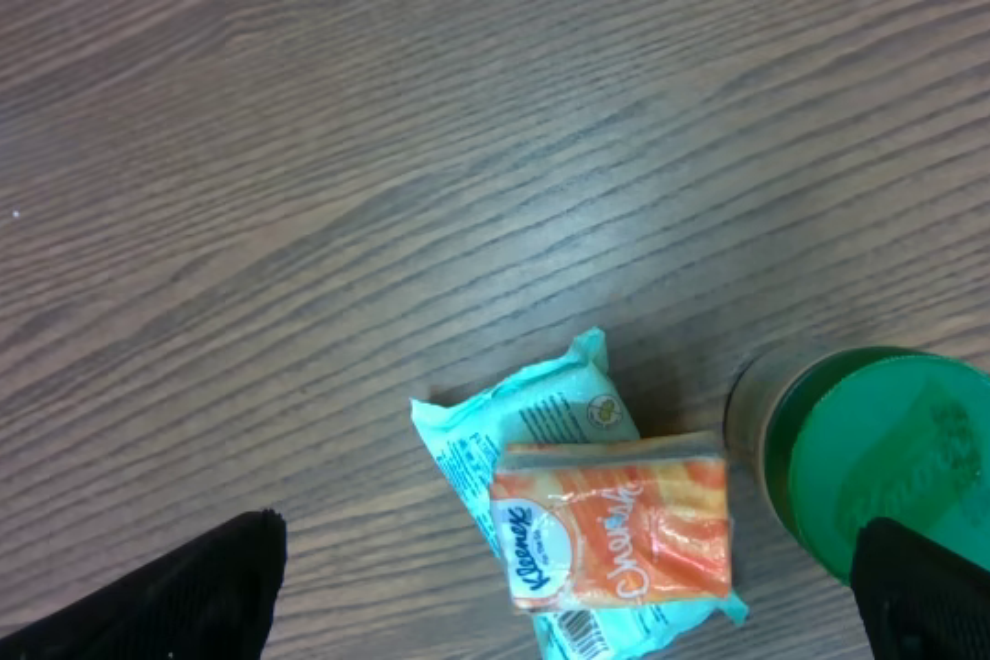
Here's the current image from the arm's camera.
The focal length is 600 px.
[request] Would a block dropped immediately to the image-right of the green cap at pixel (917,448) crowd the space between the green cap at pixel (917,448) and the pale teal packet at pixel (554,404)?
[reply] No.
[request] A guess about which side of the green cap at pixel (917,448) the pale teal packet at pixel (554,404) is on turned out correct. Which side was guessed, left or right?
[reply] Left.
